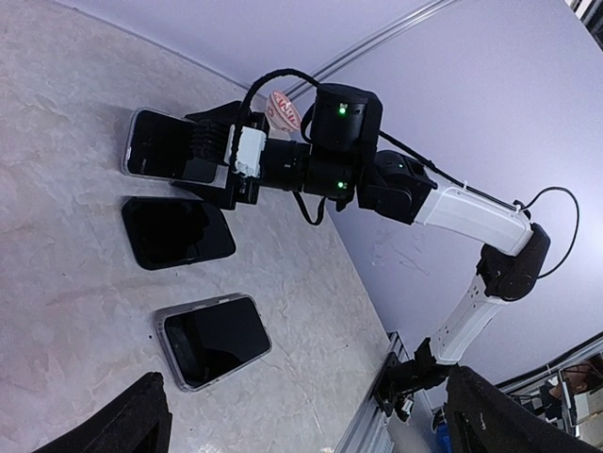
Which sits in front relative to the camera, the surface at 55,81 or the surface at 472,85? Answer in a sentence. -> The surface at 55,81 is closer.
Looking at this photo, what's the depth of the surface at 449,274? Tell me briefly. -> Looks like 793 mm.
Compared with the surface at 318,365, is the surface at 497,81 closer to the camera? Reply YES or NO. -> NO
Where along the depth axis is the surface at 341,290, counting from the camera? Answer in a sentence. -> It's 669 mm away.
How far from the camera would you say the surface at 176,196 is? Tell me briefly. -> Estimated at 380 mm.
